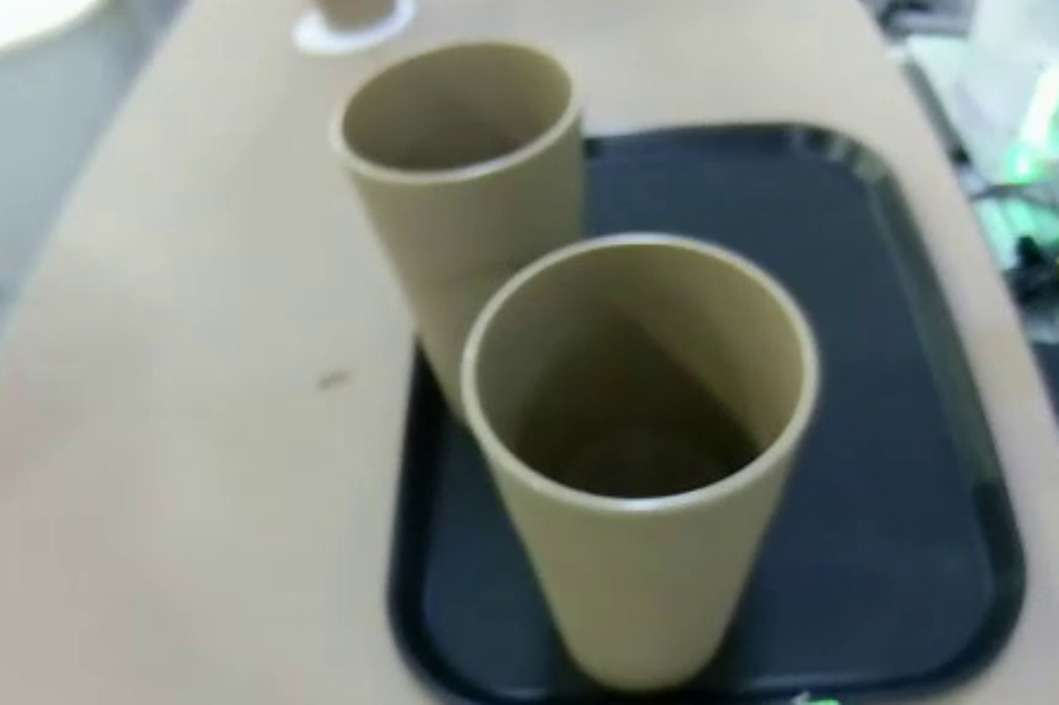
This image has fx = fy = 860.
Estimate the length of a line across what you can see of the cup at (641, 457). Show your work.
True size ~ 8.1 cm
Edges: (508, 515), (818, 381)
Size in pixels = sqrt((818 - 508)**2 + (515 - 381)**2) = 338 px
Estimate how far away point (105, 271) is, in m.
0.516
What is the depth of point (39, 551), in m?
0.401
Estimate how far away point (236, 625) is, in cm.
36.0
